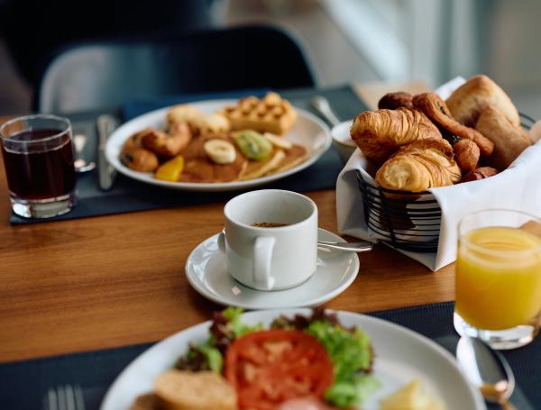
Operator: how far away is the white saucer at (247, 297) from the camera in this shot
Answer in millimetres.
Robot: 947 mm.
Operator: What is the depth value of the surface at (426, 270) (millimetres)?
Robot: 1008 mm.
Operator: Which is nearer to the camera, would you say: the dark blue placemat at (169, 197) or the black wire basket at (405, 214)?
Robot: The black wire basket.
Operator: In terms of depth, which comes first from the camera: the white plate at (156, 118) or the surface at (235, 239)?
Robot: The surface at (235, 239).
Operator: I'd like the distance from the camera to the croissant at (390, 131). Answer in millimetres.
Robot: 1017 mm.
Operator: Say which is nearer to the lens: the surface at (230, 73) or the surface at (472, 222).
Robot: The surface at (472, 222).
